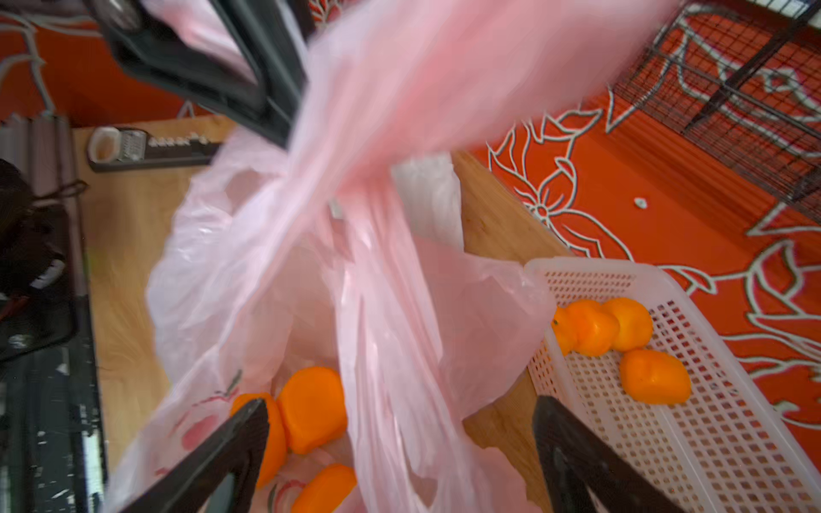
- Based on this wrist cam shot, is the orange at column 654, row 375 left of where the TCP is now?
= nope
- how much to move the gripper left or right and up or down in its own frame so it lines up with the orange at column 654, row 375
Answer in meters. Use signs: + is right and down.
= (0.326, 0.214)
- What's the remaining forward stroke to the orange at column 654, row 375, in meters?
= 0.206
